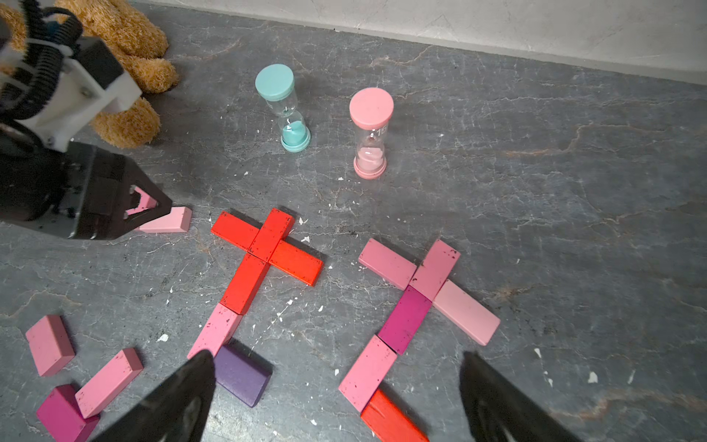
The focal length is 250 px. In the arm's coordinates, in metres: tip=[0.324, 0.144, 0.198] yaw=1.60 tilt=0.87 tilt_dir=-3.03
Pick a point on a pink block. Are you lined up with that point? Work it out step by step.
Pink block: pixel (374, 362)
Spot straight below the gripper: (358, 345)
Offset right in the image: about 0.017 m
Offset up in the image: about -0.014 m
Image right, in the arm's axes = (cos(yaw), sin(yaw)) = (cos(1.60), sin(1.60)) = (-0.029, 1.000)
Image up, in the arm's axes = (-sin(yaw), cos(yaw)) = (-1.000, -0.029)
Move = offset right * image right + offset up * image up = 0.017 * (-0.029, 1.000) + (-0.014) * (-1.000, -0.029) = (0.014, 0.017) m
New position = tip + move = (0.324, 0.144) + (0.014, 0.017) = (0.338, 0.161) m
Length of the move = sqrt(0.014^2 + 0.017^2) = 0.022 m
Lined up (within 0.02 m)? 0.022 >= 0.02, so no
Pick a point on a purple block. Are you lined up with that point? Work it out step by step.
Purple block: pixel (406, 318)
Spot straight below the gripper: (358, 345)
Offset right in the image: about 0.051 m
Offset up in the image: about 0.025 m
Image right, in the arm's axes = (cos(yaw), sin(yaw)) = (cos(1.60), sin(1.60)) = (-0.029, 1.000)
Image up, in the arm's axes = (-sin(yaw), cos(yaw)) = (-1.000, -0.029)
Move = offset right * image right + offset up * image up = 0.051 * (-0.029, 1.000) + 0.025 * (-1.000, -0.029) = (-0.026, 0.050) m
New position = tip + move = (0.324, 0.144) + (-0.026, 0.050) = (0.298, 0.194) m
Length of the move = sqrt((-0.026)^2 + 0.050^2) = 0.056 m
Lined up (within 0.02 m)? 0.056 >= 0.02, so no
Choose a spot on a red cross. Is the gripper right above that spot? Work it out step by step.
Red cross: pixel (263, 243)
Spot straight below the gripper: (358, 345)
Offset right in the image: about -0.111 m
Offset up in the image: about 0.102 m
Image right, in the arm's axes = (cos(yaw), sin(yaw)) = (cos(1.60), sin(1.60)) = (-0.029, 1.000)
Image up, in the arm's axes = (-sin(yaw), cos(yaw)) = (-1.000, -0.029)
Move = offset right * image right + offset up * image up = -0.111 * (-0.029, 1.000) + 0.102 * (-1.000, -0.029) = (-0.099, -0.114) m
New position = tip + move = (0.324, 0.144) + (-0.099, -0.114) = (0.225, 0.030) m
Length of the move = sqrt((-0.099)^2 + (-0.114)^2) = 0.151 m
Lined up (within 0.02 m)? 0.151 >= 0.02, so no
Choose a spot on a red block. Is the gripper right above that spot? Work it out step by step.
Red block: pixel (386, 421)
Spot straight below the gripper: (358, 345)
Offset right in the image: about 0.026 m
Offset up in the image: about -0.059 m
Image right, in the arm's axes = (cos(yaw), sin(yaw)) = (cos(1.60), sin(1.60)) = (-0.029, 1.000)
Image up, in the arm's axes = (-sin(yaw), cos(yaw)) = (-1.000, -0.029)
Move = offset right * image right + offset up * image up = 0.026 * (-0.029, 1.000) + (-0.059) * (-1.000, -0.029) = (0.058, 0.028) m
New position = tip + move = (0.324, 0.144) + (0.058, 0.028) = (0.382, 0.172) m
Length of the move = sqrt(0.058^2 + 0.028^2) = 0.064 m
Lined up (within 0.02 m)? 0.064 >= 0.02, so no
